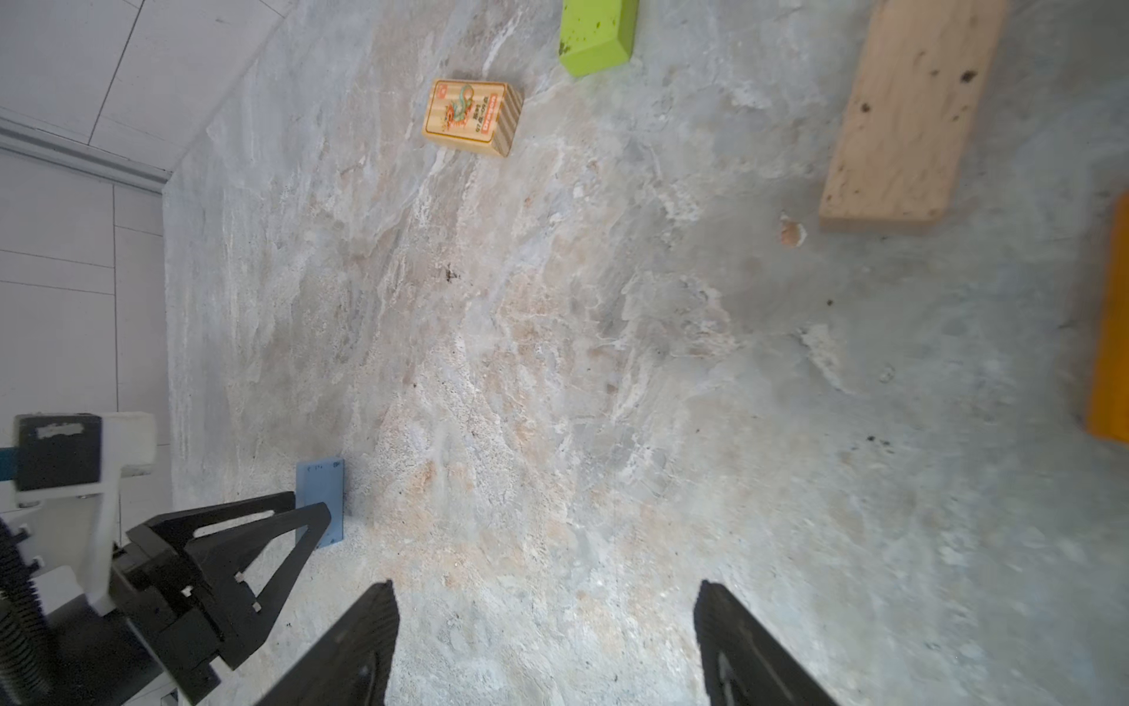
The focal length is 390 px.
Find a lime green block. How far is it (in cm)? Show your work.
Position in the image: (597, 23)
Edges: (560, 38), (633, 38)
Apparent span = 633 - 560 = 73 px
True span ≈ 3.2 cm
Distance = focal length * true span / apparent span = 390 * 3.2 / 73 = 17.1 cm
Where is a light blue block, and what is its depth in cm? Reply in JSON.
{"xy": [319, 486], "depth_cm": 29.2}
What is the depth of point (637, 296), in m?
0.174
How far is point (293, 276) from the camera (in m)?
0.354
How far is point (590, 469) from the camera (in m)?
0.188
